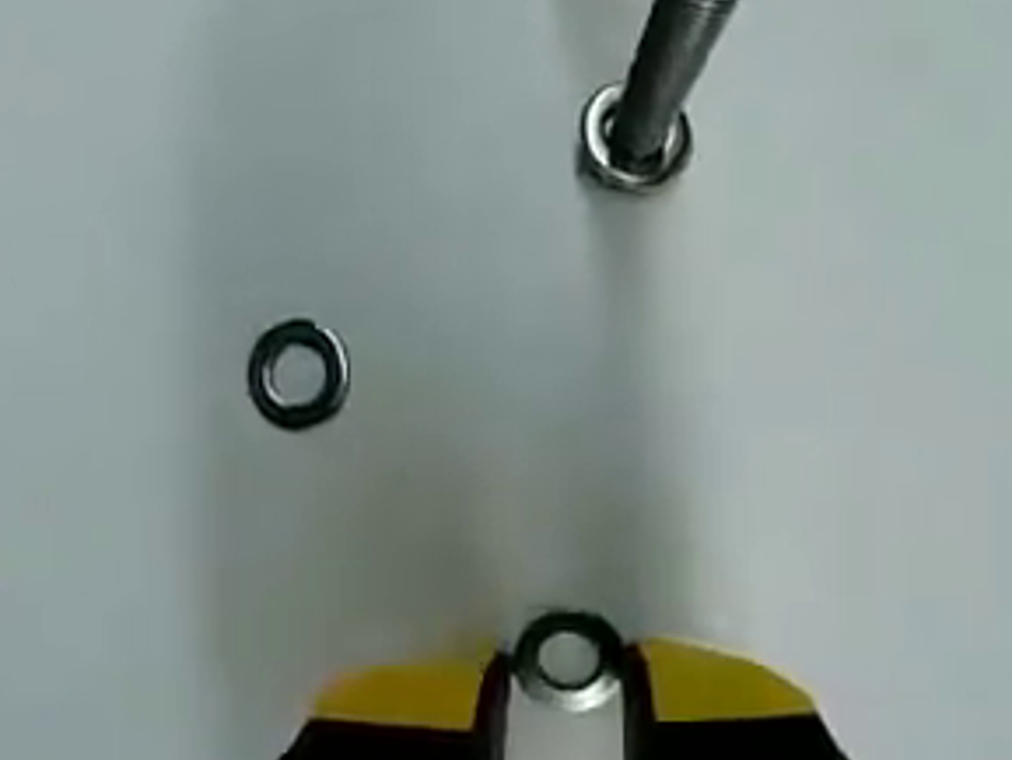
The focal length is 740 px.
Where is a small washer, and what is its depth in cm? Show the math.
Pixel: (292, 415)
Opposite edges: (299, 320), (299, 429)
Size in the image = 429 - 320 = 109 px
Real size ≈ 1.9 cm
Depth = focal length × real size / size in the image = 740 × 1.9 / 109 = 12.9 cm
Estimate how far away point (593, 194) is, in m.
0.133
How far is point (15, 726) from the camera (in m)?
0.116
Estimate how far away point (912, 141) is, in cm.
13.7
